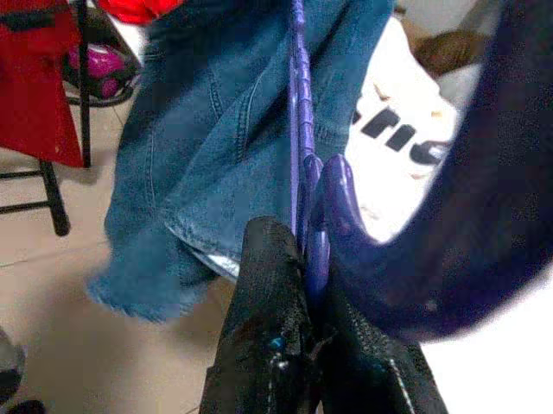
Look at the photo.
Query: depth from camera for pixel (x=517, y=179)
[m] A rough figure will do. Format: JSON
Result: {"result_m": 0.04}
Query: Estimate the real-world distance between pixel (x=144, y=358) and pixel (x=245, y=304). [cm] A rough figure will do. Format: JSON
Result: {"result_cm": 88}
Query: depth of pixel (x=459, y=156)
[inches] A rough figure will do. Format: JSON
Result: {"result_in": 2}
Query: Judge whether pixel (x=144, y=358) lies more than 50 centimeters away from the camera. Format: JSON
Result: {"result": true}
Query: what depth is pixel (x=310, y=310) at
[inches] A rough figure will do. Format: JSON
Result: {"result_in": 3}
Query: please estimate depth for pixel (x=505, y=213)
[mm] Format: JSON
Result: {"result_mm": 44}
